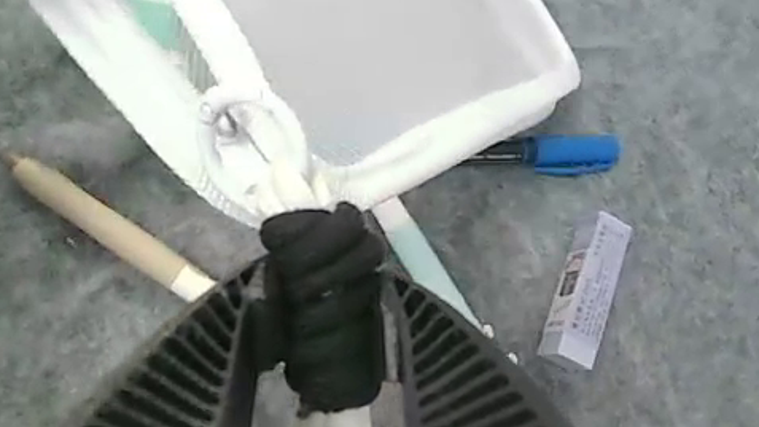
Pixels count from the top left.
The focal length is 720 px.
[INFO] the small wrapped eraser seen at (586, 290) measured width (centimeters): 2.3
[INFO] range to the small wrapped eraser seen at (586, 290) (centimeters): 28.2
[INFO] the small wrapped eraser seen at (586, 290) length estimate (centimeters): 6.5
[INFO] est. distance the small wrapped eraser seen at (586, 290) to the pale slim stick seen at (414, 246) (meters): 0.072
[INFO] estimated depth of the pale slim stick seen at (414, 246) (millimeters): 268
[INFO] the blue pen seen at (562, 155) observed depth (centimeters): 29.6
